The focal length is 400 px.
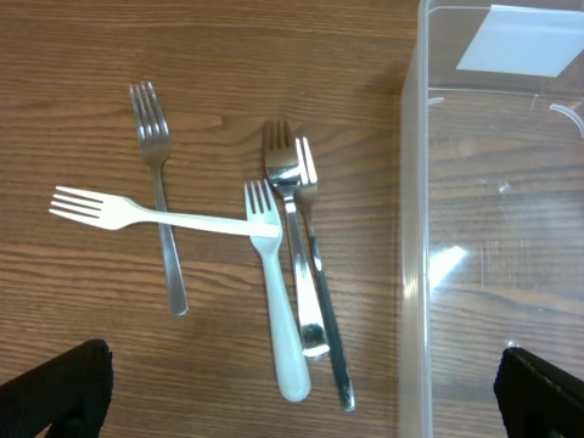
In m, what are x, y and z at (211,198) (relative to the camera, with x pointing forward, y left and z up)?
(0.315, 0.064, 0.016)

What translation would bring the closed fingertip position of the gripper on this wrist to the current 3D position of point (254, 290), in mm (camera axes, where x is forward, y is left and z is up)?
(201, 30, -19)

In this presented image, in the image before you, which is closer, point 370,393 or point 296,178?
point 370,393

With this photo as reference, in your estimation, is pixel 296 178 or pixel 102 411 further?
pixel 296 178

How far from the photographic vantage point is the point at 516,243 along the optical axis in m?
0.297

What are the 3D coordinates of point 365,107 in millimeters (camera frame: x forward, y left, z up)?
(330, -62, 93)

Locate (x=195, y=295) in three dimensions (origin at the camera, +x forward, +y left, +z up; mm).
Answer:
(297, 72, -57)

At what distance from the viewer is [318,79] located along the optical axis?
338 millimetres

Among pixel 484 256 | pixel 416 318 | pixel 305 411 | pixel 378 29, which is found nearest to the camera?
pixel 416 318

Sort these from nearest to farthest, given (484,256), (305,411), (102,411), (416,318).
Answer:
(102,411) → (416,318) → (305,411) → (484,256)

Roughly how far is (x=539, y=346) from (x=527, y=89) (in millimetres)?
207

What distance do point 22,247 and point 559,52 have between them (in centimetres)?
43.0

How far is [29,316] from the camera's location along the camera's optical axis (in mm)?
297

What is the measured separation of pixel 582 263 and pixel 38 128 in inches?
17.71

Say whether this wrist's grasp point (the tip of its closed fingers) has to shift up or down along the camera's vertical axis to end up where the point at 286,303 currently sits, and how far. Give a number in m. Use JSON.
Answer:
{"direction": "down", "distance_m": 0.028}

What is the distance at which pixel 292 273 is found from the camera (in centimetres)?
29.7

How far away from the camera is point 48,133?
0.334 meters

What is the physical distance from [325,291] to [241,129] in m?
0.148

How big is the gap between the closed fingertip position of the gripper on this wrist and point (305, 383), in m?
0.198

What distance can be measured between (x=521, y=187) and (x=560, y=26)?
117mm

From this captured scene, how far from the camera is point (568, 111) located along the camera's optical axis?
1.057ft

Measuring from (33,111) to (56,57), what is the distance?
53 millimetres

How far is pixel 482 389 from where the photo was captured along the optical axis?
273 mm

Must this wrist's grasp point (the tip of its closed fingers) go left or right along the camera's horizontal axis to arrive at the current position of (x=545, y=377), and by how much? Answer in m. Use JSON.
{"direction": "right", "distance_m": 0.047}

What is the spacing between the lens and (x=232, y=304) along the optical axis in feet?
0.965

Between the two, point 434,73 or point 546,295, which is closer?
point 546,295

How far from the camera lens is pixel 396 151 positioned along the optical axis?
0.319m
